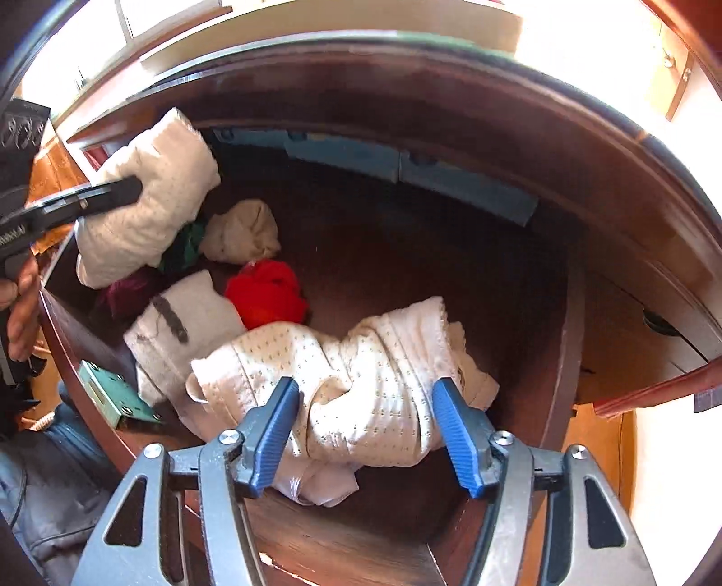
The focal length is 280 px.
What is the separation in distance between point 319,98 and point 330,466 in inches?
7.33

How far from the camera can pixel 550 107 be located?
0.070 m

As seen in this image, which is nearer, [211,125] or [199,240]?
[211,125]

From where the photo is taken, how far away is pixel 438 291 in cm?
20.9

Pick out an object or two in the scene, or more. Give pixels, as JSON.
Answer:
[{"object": "lock plate", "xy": [113, 397]}, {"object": "crumpled cream dotted underwear", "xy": [361, 360]}, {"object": "open dark wooden drawer", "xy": [560, 315]}]

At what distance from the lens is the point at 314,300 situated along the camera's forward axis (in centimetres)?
20.7

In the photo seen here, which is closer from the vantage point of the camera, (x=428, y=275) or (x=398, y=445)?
(x=398, y=445)

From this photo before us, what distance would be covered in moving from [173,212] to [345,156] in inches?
6.86

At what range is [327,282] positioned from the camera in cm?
21.4

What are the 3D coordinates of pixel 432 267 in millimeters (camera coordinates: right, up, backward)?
(55, 35, -218)

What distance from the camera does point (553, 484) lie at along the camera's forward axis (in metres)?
0.058

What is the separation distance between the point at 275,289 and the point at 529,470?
173 mm

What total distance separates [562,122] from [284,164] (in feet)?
0.918

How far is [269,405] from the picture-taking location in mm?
92

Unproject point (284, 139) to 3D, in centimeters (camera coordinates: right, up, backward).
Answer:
(-8.7, 18.7, -25.1)

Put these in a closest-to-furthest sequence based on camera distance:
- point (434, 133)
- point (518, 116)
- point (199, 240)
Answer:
point (518, 116)
point (434, 133)
point (199, 240)

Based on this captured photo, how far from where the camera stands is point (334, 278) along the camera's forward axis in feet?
0.709

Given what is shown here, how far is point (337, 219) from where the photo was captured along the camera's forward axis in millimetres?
240
